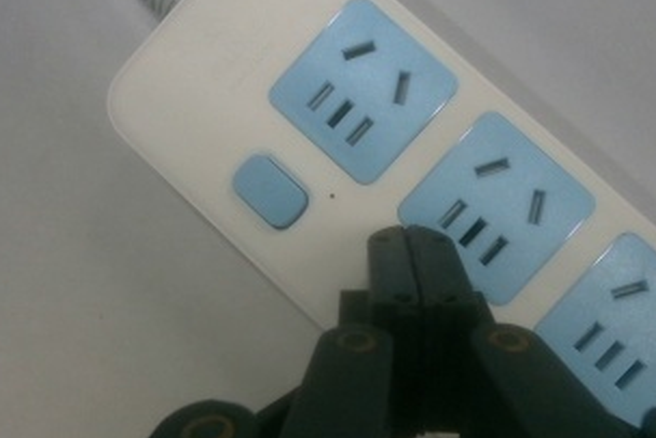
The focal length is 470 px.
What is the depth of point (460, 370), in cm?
7.6
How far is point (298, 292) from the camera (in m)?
0.114
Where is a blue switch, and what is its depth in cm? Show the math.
Pixel: (270, 190)
Endpoints: (243, 164), (296, 217)
Size in the image = √((296 - 243)² + (217 - 164)²) = 75 px
Actual size ≈ 1.8 cm
Distance from the camera = focal length × actual size / size in the image = 470 × 1.8 / 75 = 11.3 cm
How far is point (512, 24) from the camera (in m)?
0.140
